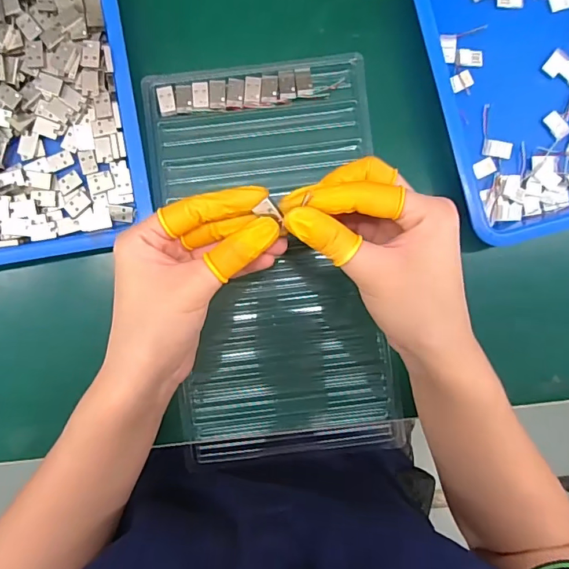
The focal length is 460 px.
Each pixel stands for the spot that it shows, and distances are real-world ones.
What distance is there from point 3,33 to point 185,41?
123 millimetres

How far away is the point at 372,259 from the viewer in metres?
0.243

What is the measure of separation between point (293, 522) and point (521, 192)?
0.910ft

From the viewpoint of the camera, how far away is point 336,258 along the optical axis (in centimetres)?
24.3

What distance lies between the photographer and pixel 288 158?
1.138 ft

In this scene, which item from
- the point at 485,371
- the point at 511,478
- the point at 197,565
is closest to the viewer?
the point at 197,565

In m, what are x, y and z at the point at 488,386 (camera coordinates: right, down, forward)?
(0.114, 0.057, 0.262)

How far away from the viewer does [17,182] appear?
32.1 centimetres

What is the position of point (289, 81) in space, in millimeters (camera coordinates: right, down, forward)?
(2, -149, 333)

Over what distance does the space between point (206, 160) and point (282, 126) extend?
0.062 m

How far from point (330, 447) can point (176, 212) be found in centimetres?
21.2

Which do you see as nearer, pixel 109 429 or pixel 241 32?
pixel 109 429

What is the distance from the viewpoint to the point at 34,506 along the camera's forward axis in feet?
0.905

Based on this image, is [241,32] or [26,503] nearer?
[26,503]

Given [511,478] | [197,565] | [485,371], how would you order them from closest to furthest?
1. [197,565]
2. [485,371]
3. [511,478]

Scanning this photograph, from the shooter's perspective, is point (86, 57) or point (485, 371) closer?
point (485, 371)

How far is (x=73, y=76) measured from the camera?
0.313 metres

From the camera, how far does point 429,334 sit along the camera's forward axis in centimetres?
24.1

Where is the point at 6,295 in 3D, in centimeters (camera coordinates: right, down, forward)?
(-21.3, 0.8, 33.9)

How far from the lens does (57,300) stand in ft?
1.145

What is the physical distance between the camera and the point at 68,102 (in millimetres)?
317

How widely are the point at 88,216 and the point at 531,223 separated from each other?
32.7cm

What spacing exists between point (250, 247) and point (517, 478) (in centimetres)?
22.3
